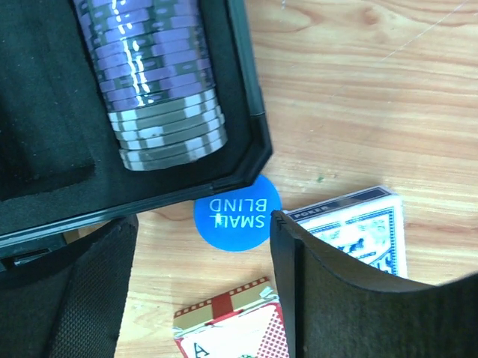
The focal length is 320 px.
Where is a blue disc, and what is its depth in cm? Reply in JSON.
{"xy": [232, 213], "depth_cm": 18.3}
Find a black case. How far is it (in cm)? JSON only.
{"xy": [16, 176], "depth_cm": 13.6}
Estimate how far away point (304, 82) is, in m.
0.17
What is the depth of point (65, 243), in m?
0.13
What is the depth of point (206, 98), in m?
0.11
